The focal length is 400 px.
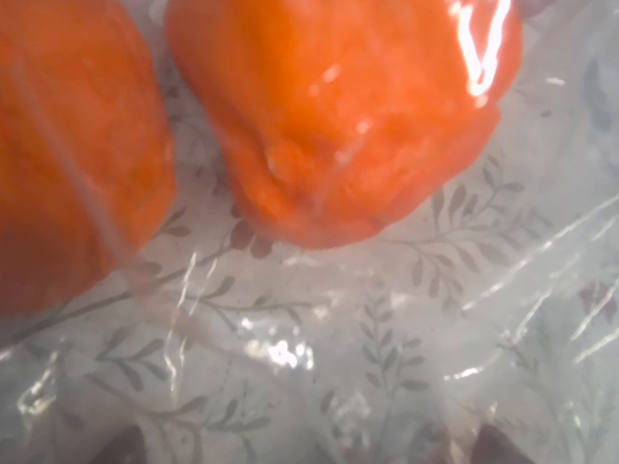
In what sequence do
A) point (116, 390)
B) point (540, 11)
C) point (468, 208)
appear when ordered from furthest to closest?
point (540, 11) → point (468, 208) → point (116, 390)

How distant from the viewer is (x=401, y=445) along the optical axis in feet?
0.354

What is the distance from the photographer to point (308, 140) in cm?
7.4

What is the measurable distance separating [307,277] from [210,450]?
0.156 feet

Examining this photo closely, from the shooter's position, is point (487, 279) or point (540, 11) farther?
point (540, 11)

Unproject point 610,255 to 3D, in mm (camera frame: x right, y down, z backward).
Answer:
(95, 7, -128)

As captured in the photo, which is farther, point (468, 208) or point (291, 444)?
point (468, 208)

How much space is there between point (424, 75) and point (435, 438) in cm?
8.7

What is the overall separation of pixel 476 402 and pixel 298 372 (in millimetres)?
50

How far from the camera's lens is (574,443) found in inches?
4.46

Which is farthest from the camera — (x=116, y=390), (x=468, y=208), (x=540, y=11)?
(x=540, y=11)

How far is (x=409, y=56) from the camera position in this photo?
74mm

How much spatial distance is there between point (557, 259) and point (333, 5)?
10.1 cm

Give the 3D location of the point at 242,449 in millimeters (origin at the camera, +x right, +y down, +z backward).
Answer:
(-17, 51, -103)

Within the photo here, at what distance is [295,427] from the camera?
106mm

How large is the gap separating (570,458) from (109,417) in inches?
4.82

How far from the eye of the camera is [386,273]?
0.387 ft

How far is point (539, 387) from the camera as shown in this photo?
116 millimetres

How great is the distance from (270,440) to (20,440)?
6.0 cm

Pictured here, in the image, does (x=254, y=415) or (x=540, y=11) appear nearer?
(x=254, y=415)

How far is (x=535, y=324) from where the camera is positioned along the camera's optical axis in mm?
120

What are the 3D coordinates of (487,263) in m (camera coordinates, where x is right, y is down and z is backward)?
(0.054, 0.009, -0.123)

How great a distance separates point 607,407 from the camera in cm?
11.7
